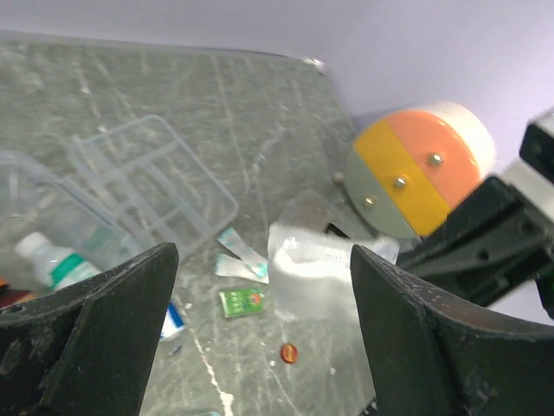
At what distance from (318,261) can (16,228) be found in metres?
0.358

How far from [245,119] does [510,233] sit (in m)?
0.530

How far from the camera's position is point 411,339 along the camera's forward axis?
0.086 metres

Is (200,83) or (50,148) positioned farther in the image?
(200,83)

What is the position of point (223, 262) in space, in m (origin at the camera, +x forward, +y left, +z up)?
(0.493, 0.076, -0.075)

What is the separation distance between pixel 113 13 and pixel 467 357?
668mm

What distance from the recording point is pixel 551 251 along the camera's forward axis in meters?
0.230

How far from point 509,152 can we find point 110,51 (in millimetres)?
787

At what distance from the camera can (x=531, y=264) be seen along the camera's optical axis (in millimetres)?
243

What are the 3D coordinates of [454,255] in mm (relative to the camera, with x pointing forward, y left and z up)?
(241, -128, -32)

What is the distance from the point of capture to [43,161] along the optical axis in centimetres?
42.7

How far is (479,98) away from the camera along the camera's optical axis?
27.98 inches

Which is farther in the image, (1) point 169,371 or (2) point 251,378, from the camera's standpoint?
(2) point 251,378

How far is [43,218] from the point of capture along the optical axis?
1.305 ft

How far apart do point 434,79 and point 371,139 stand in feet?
0.946

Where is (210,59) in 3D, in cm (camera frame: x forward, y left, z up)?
(69.7, 13.5, 31.2)

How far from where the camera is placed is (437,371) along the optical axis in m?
0.074

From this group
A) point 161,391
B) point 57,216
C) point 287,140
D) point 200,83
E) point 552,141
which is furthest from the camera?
point 287,140

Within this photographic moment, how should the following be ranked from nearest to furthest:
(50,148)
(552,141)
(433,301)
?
(433,301), (552,141), (50,148)

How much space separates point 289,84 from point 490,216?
2.164 feet

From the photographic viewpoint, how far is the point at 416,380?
0.084 metres

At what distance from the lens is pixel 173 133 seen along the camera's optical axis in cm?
55.8

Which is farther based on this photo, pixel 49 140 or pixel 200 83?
pixel 200 83
